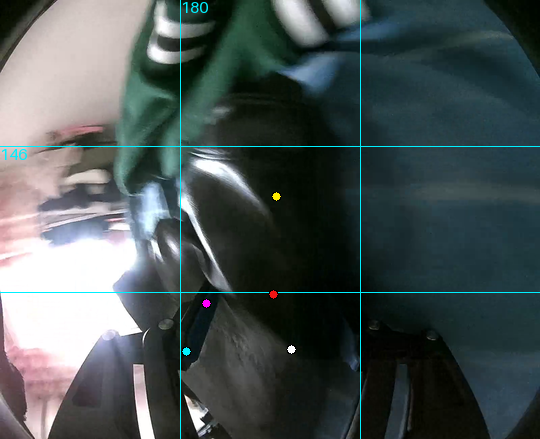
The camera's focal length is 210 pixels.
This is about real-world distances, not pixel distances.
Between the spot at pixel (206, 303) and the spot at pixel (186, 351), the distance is 3.5 centimetres.
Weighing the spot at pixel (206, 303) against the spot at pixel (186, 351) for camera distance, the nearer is the spot at pixel (186, 351).
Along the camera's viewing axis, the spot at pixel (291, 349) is 9.0 centimetres out.
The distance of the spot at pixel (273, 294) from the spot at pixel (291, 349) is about 3.1 centimetres.
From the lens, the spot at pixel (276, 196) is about 8.3 centimetres away.
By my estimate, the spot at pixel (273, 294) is 9.0 centimetres from the camera.
